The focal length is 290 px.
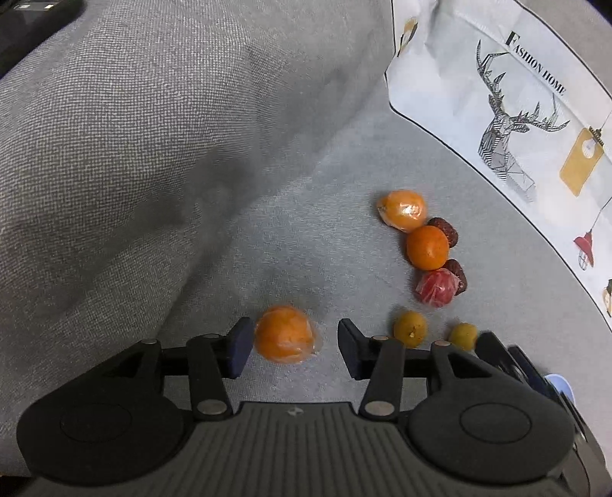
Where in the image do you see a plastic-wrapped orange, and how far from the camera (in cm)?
[285, 334], 14.2 cm

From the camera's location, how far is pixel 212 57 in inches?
3.49

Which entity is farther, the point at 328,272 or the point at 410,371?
the point at 328,272

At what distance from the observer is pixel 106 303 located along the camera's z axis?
10.2cm

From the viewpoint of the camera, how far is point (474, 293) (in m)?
0.240

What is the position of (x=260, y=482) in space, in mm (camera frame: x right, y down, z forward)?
(-7, 41, 39)

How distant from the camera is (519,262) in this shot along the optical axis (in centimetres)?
26.7

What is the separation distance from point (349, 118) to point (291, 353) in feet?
0.753

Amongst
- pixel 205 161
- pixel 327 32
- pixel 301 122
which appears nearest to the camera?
pixel 205 161

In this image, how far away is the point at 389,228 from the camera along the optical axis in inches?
9.62

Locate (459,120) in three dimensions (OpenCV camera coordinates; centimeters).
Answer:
(22.7, -18.9, 31.9)

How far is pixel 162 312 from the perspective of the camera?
13.8cm

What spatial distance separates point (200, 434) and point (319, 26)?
7.86 inches

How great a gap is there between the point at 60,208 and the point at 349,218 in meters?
0.213

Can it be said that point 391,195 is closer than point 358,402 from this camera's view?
No

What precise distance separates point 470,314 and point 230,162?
0.243 meters

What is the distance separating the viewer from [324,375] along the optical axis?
192mm

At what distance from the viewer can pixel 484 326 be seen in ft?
0.754
